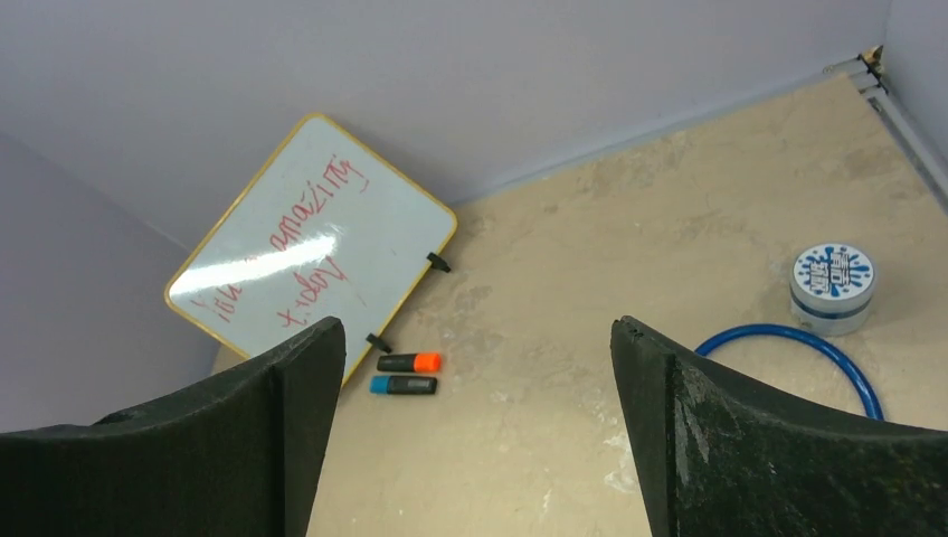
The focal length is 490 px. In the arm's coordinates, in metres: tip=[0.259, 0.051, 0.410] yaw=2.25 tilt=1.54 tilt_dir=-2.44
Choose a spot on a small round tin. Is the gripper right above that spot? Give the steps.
Small round tin: at (832, 288)
Spot straight below the gripper: (696, 526)
Gap right in the picture ≈ 0.166 m
Gap up in the picture ≈ 0.166 m
Picture right, in the arm's axes = (cos(yaw), sin(yaw)) = (cos(2.25), sin(2.25)) = (-0.628, 0.778)
Picture up, in the arm's axes = (-sin(yaw), cos(yaw)) = (-0.778, -0.628)
Move = gap right × picture right + gap up × picture up = 0.166 × (-0.628, 0.778) + 0.166 × (-0.778, -0.628) = (-0.233, 0.025) m
Target = tip + move = (0.259, 0.051) + (-0.233, 0.025) = (0.026, 0.076) m
Distance to move = √((-0.233)² + 0.025²) = 0.234 m
Lined up (within 0.02 m)? 0.234 ≥ 0.02, so no
